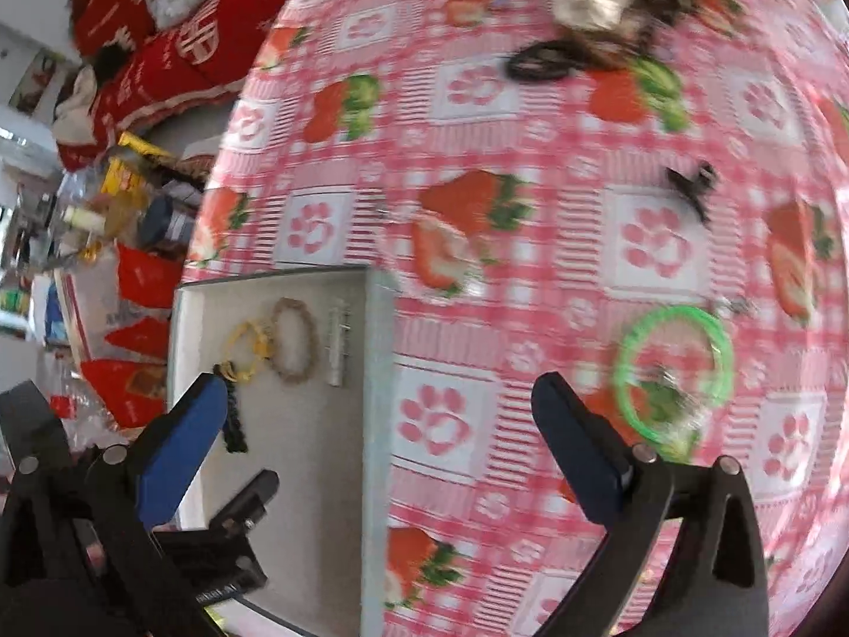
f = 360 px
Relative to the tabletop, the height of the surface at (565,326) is 0cm.
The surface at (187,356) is 2cm above the tabletop.
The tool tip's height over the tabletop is 10cm.
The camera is 22cm above the tabletop.
